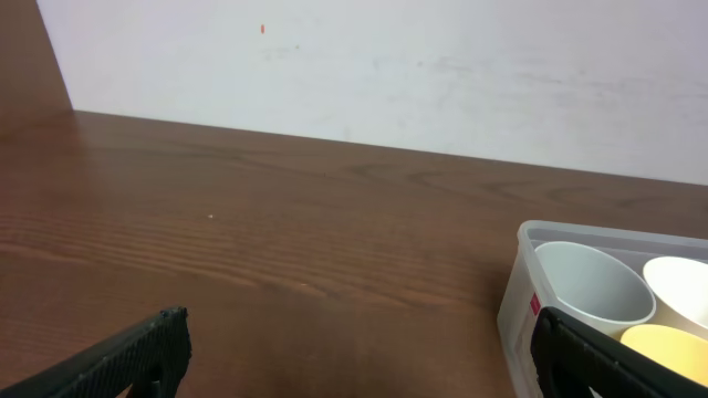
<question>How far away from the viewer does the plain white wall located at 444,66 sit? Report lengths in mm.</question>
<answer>528</answer>
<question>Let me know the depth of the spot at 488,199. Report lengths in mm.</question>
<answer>492</answer>
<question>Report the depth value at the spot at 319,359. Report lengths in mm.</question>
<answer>269</answer>
